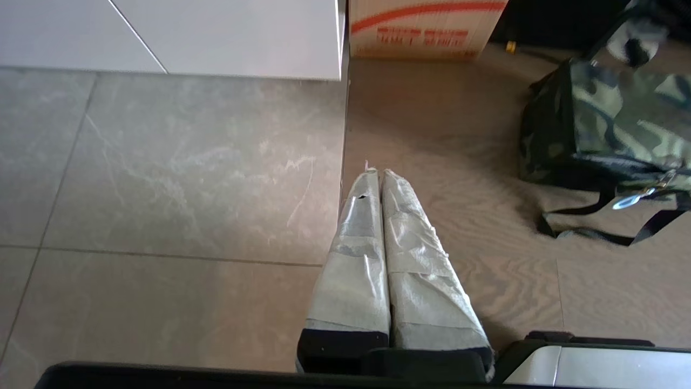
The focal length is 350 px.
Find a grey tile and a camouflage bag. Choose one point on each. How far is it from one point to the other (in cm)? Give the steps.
Grey tile: at (202, 179), depth: about 75.6 cm
Camouflage bag: at (605, 126), depth: about 59.2 cm
Offset in the image plane: about 76.2 cm
Depth offset = 75.6 - 59.2 = 16.4 cm
Distance = sqrt(offset in the image plane^2 + depth offset^2) = sqrt(76.2^2 + 16.4^2) = 77.9 cm
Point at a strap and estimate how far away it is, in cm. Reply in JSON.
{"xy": [665, 216], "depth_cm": 64.9}
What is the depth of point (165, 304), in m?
0.680
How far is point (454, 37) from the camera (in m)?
0.761
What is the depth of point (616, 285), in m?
0.684
